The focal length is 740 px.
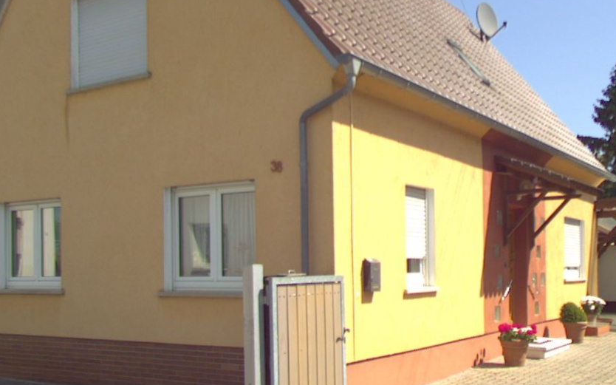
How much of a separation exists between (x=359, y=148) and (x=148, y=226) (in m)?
2.89

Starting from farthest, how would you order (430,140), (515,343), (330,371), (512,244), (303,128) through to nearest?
1. (512,244)
2. (515,343)
3. (430,140)
4. (303,128)
5. (330,371)

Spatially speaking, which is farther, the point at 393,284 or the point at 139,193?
the point at 139,193

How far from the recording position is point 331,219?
7.61 m

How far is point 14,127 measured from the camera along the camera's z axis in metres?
10.9

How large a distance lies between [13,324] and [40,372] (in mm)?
880

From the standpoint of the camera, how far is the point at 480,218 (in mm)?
10831

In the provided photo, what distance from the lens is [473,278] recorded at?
10522 mm

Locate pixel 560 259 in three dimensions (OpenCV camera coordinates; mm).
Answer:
(4979, 1261, 14179)

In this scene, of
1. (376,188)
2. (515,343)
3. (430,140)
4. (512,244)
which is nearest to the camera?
(376,188)

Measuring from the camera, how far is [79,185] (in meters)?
10.0

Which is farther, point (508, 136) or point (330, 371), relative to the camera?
point (508, 136)

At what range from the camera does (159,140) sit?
9181 millimetres

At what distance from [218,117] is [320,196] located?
5.66 ft

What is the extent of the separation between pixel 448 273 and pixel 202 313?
3377 mm

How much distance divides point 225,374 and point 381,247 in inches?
88.9

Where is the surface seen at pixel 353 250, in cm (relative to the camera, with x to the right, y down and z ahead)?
(49, 59, 783)

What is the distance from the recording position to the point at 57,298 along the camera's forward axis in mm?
10070

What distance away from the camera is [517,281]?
12.6m

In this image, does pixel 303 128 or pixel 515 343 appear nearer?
pixel 303 128

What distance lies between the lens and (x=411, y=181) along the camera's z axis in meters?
9.05

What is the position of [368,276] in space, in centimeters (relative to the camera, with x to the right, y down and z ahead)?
(67, 89, 797)

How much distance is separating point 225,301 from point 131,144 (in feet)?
8.09
